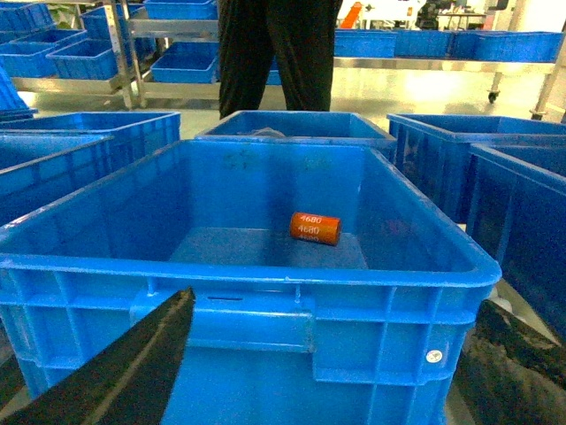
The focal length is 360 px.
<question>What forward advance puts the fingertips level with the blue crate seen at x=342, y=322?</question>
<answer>Approx. 0.080 metres</answer>
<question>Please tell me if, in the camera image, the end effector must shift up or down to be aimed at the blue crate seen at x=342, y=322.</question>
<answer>Down</answer>
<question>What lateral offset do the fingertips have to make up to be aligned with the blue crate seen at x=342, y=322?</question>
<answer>0.022 metres right</answer>
